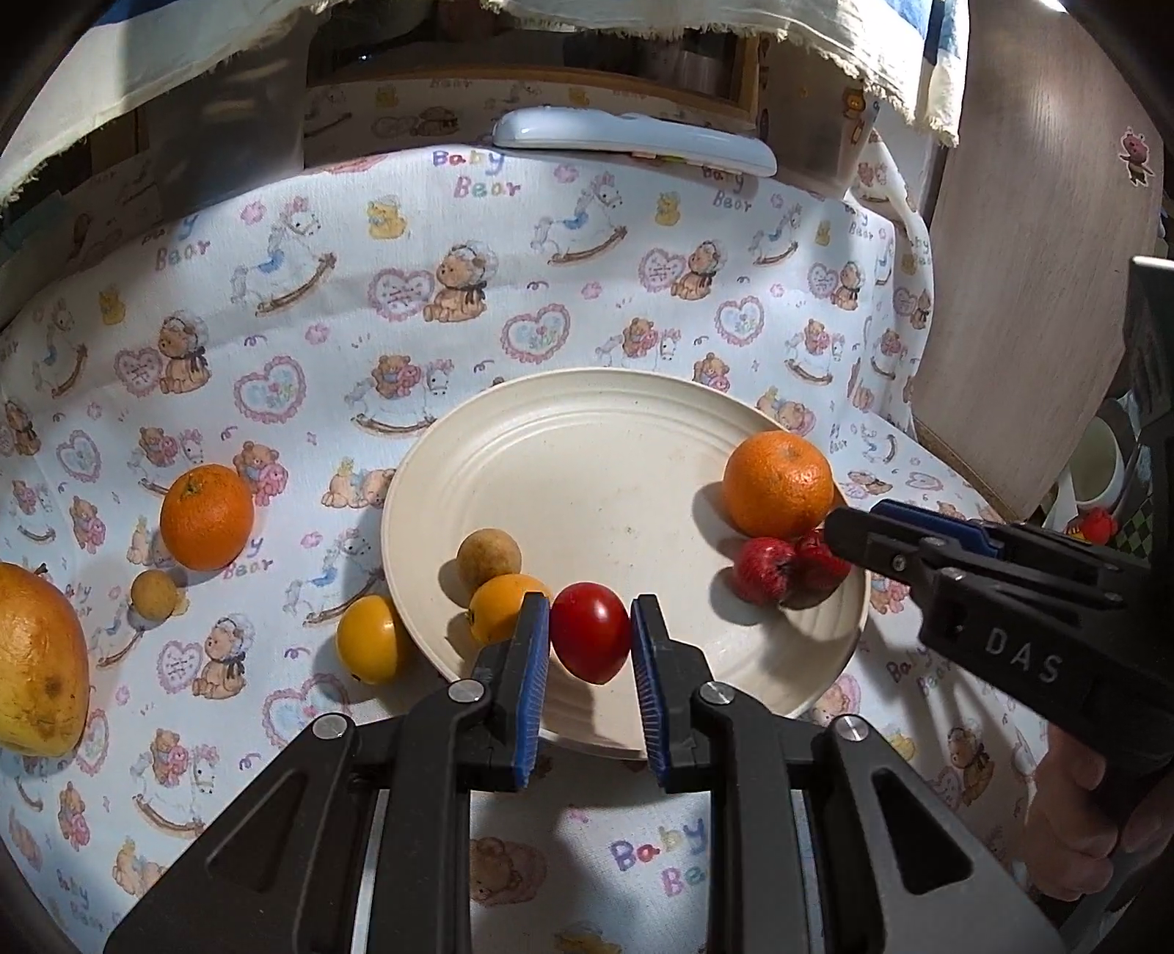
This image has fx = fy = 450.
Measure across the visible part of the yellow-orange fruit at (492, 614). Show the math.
Actual size ~ 2.7 cm
Opposite edges: (472, 636), (529, 575)
Size in pixels = sqrt((529 - 472)**2 + (636 - 575)**2) = 83 px
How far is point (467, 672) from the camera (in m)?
0.120
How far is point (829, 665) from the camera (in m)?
0.128
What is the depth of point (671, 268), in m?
0.219
